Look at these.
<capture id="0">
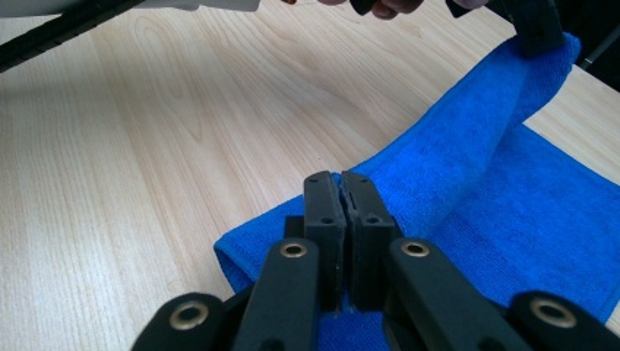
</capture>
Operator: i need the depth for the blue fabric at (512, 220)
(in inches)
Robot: about 9.0in
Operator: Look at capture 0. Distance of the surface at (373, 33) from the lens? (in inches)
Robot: about 14.4in
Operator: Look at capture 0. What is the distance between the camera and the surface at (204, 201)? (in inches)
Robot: about 7.7in
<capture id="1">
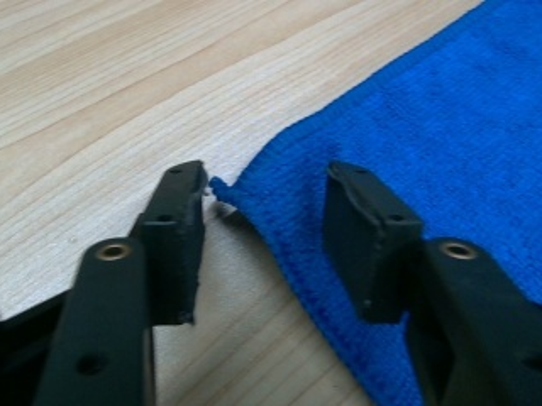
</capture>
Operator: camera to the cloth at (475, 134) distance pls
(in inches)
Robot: about 4.9in
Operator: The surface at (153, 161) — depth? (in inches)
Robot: about 4.6in
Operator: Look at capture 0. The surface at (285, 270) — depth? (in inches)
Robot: about 2.5in
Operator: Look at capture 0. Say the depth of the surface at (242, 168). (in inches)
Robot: about 8.5in
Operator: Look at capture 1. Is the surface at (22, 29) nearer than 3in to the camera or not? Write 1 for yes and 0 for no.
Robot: 0
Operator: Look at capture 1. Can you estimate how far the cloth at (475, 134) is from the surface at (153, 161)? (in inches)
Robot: about 4.1in
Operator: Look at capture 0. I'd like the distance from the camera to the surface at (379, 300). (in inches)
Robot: about 3.1in
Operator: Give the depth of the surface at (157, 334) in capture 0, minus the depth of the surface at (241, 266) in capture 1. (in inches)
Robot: -2.1in
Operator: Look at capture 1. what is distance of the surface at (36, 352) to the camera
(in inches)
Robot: about 2.3in
